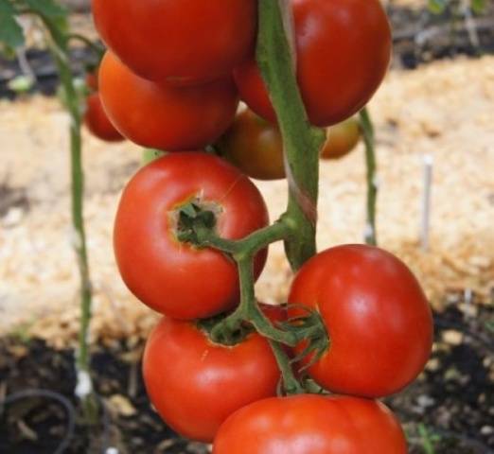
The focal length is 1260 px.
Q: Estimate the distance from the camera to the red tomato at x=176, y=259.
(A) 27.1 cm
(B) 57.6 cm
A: B
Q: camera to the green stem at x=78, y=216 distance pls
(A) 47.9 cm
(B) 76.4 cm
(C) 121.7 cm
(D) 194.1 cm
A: C
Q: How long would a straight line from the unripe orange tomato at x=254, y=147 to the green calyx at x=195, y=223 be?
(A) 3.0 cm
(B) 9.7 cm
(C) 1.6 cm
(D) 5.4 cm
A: B
